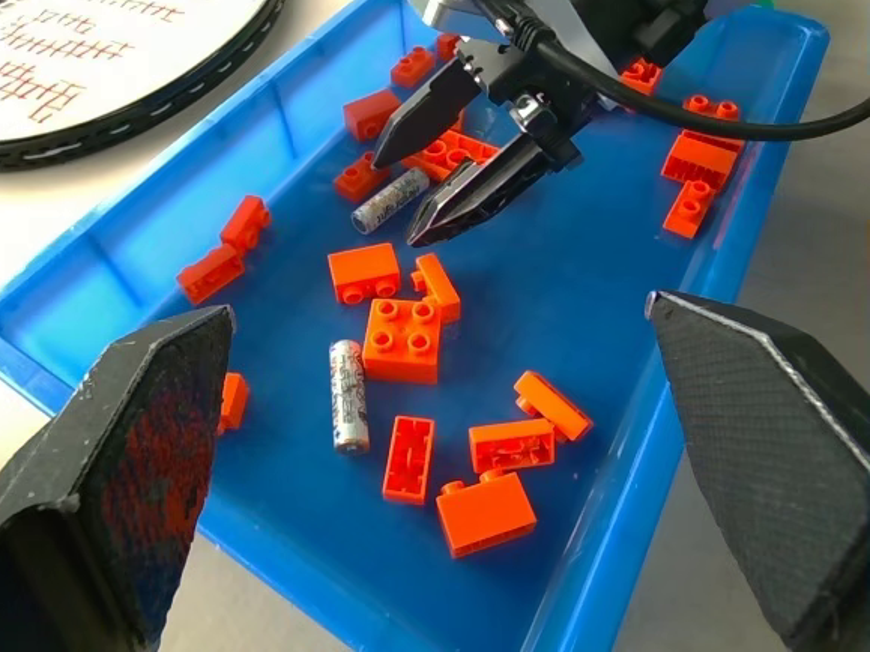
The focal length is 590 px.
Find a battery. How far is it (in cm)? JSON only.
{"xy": [350, 427], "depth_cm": 21.4}
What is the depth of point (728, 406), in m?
0.08
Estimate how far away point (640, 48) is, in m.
0.22
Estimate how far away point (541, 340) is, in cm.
24.1
